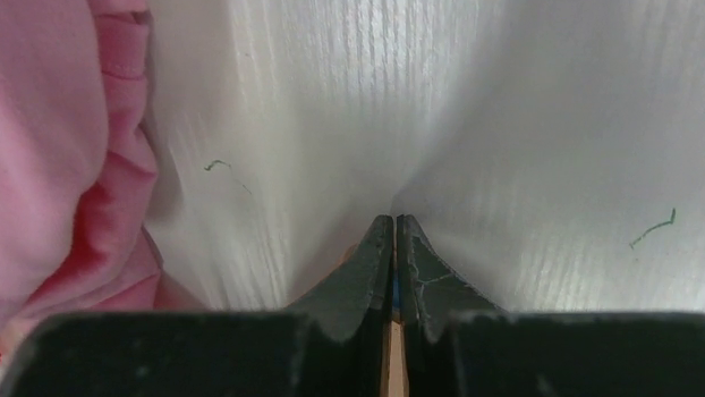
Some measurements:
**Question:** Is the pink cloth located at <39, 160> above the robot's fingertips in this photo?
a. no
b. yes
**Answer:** b. yes

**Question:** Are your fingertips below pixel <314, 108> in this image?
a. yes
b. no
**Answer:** a. yes

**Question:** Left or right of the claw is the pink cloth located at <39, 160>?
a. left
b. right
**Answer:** a. left

